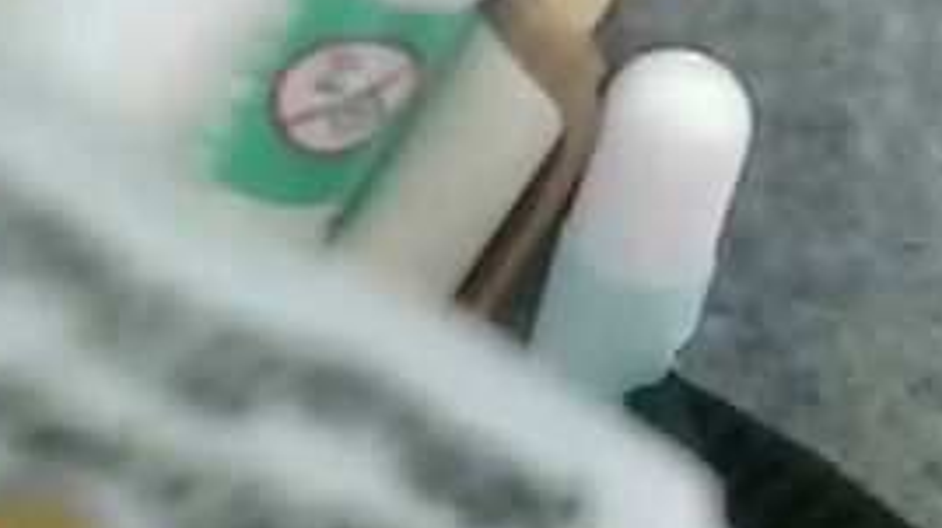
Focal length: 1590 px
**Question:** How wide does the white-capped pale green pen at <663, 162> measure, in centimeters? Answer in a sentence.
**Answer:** The physical width of the white-capped pale green pen at <663, 162> comes out to 1.0 cm.

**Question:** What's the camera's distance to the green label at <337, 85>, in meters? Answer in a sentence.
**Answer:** Looking through the camera, the green label at <337, 85> is about 0.098 m away.

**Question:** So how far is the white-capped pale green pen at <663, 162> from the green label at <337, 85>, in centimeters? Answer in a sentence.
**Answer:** The direct distance between the white-capped pale green pen at <663, 162> and the green label at <337, 85> works out to 2.3 cm.

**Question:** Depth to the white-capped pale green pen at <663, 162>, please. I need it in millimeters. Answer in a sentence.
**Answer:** Seen from the camera, the white-capped pale green pen at <663, 162> lies at a depth of 107 mm.

